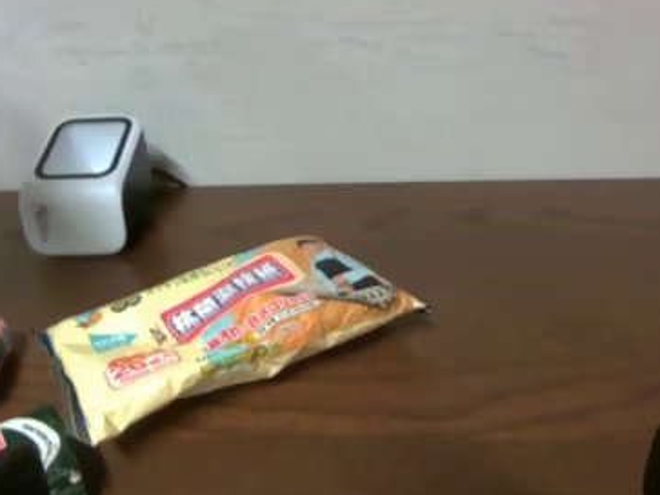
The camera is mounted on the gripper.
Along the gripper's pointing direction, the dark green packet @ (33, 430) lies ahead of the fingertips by 16.5 cm.
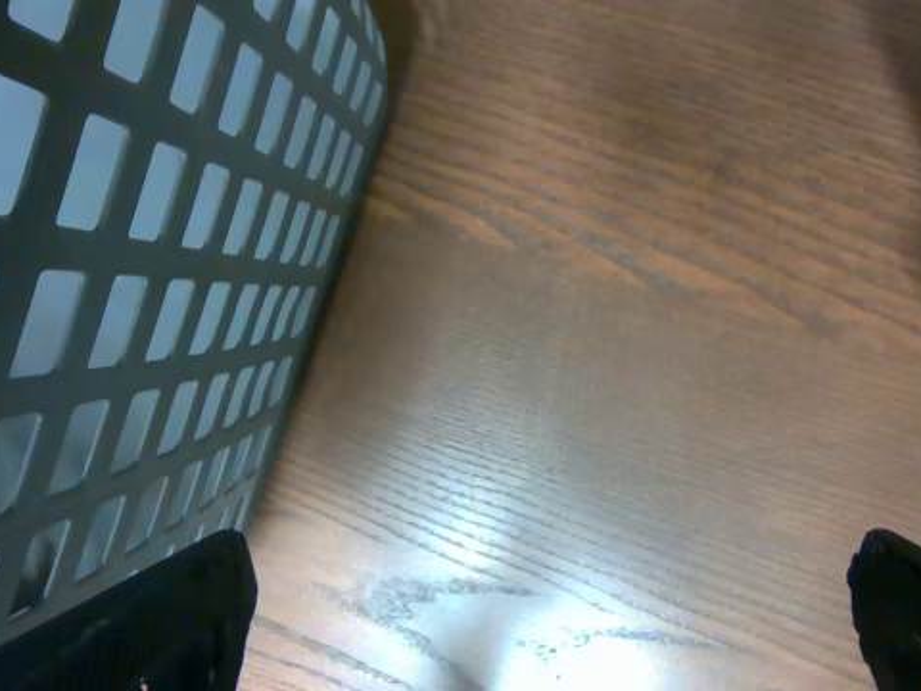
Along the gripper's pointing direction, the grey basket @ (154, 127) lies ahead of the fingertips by 9.7 cm.
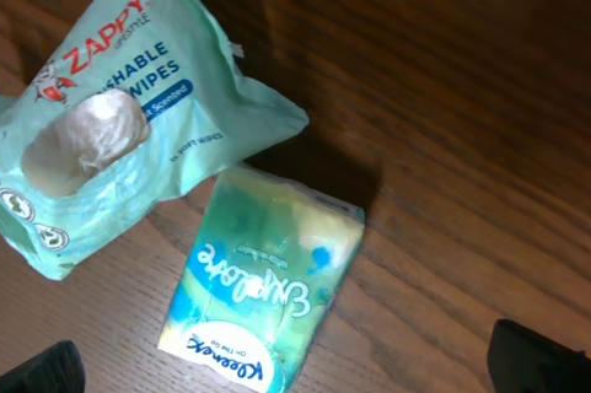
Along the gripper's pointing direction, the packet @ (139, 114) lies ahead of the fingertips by 4.9 cm.
